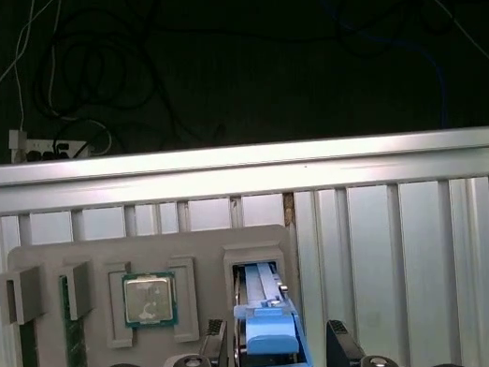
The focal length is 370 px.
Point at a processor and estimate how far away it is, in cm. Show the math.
Location: (149, 299)
Opposite edges: (124, 301), (175, 298)
Apparent size = √((175 - 124)² + (301 - 298)²) = 51 px
True size ≈ 3.6 cm
Depth = focal length · true size / apparent size = 370 · 3.6 / 51 = 26.1 cm
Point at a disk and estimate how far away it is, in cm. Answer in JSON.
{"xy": [271, 331], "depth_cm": 12.9}
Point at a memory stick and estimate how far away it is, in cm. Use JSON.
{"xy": [74, 337], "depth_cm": 25.3}
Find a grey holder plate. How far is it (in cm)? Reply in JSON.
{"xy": [145, 253], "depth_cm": 26.8}
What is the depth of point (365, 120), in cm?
113.0
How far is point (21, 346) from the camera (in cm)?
25.4
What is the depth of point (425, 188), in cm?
28.4
